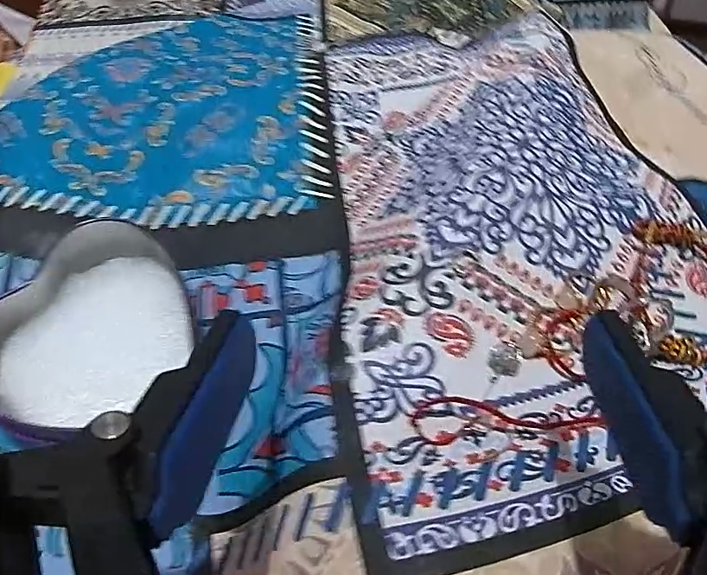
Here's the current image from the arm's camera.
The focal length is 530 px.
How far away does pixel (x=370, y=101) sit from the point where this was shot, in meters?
0.304 m
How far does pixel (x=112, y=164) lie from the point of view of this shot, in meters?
0.267 m
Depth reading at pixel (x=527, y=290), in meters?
0.186 m
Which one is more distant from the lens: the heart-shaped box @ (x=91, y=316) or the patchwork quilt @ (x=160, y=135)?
The patchwork quilt
